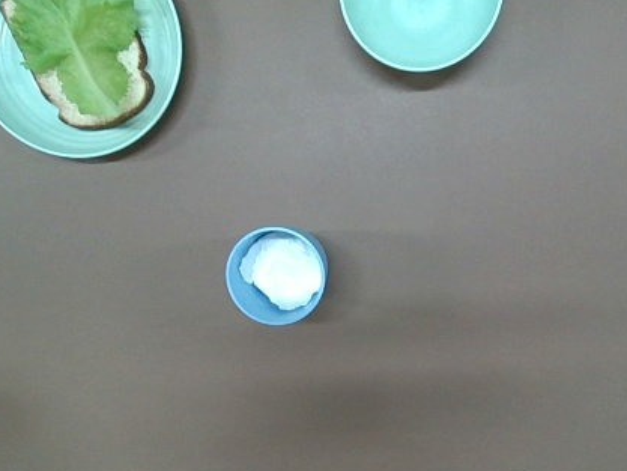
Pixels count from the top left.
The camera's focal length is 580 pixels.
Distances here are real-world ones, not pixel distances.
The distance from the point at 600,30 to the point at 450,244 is 0.236m.
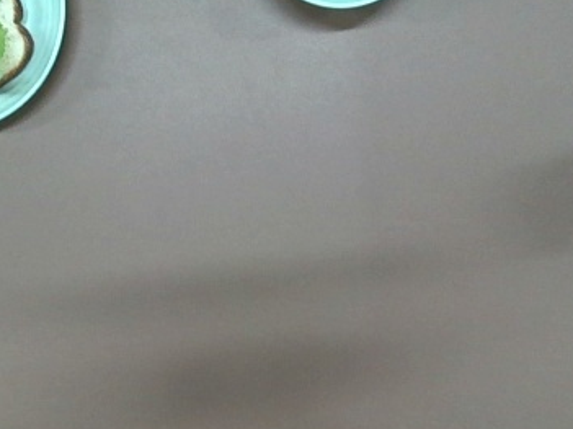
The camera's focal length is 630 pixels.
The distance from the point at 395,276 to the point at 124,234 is 0.237m.
